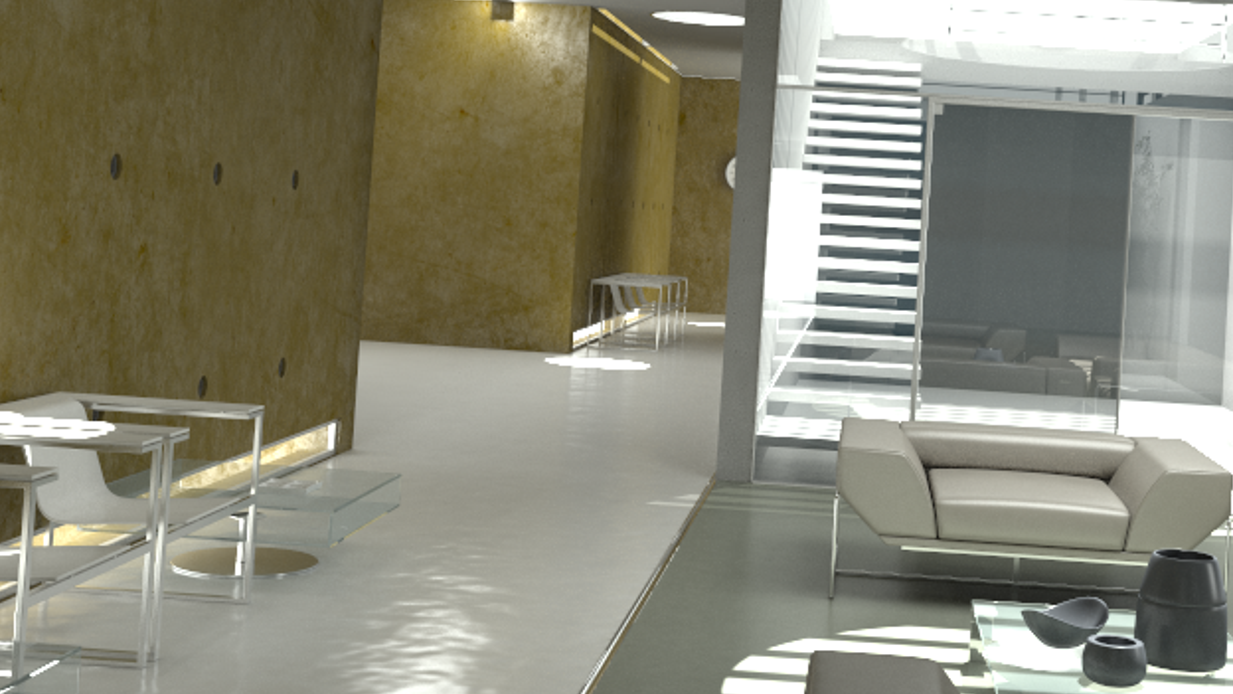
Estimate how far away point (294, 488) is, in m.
6.42
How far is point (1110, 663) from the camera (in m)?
4.75
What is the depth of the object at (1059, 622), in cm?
519.3
